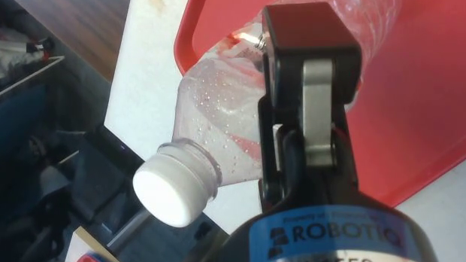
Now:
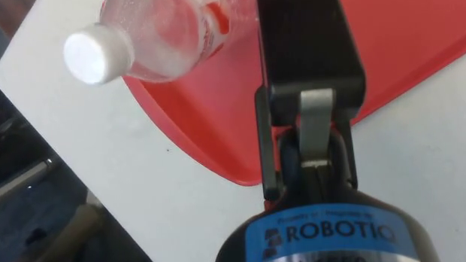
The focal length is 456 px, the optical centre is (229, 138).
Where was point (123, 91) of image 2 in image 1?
hidden
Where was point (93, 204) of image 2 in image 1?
hidden
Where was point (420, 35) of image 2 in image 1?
out of view
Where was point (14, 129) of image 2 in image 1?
hidden
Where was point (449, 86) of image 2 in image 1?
out of view
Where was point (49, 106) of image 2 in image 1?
[157, 146]
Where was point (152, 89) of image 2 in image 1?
hidden
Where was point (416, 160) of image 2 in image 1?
out of view
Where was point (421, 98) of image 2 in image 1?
out of view
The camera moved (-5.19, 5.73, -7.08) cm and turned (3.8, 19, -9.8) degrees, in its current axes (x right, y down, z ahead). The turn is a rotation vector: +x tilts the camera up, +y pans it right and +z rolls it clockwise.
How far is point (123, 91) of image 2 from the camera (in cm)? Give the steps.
Same point in image 1: hidden, so can't triangulate
Depth ≈ 55.1 cm
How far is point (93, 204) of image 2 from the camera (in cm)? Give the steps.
Same point in image 1: hidden, so can't triangulate
Depth ≈ 184.9 cm
